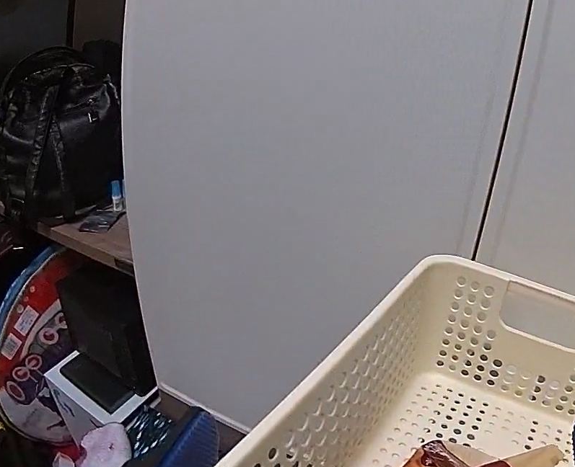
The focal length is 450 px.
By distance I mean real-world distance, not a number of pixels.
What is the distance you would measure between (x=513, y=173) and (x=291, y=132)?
201mm

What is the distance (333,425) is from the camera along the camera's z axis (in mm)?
213

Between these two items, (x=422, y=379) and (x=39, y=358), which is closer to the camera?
(x=422, y=379)

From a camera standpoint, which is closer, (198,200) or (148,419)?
(198,200)

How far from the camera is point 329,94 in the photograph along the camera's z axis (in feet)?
1.23

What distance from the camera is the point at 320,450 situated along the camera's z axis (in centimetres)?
20.4

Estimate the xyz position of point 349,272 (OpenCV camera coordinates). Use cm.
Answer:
(6.0, 3.8, 42.7)

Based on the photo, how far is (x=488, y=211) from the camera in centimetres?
33.4

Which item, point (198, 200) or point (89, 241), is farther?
point (89, 241)

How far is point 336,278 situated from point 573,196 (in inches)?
9.36

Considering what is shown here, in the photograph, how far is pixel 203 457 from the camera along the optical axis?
99 millimetres

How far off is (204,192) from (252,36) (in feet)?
0.59

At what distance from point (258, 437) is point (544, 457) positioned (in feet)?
0.46

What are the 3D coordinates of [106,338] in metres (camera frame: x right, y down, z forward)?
(-0.321, 0.168, 0.712)

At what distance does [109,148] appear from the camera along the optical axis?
0.80 metres

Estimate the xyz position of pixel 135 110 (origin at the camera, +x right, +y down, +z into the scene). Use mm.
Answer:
(-191, -151, 511)

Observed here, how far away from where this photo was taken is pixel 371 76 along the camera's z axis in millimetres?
349

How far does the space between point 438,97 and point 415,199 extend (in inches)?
3.55

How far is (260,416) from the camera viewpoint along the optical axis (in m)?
0.60

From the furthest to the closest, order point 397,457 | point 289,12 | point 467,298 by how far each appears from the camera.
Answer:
1. point 289,12
2. point 467,298
3. point 397,457

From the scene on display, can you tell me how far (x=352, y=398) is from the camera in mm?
226

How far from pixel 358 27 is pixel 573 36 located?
0.563 feet

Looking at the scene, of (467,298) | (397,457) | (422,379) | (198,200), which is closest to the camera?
(397,457)
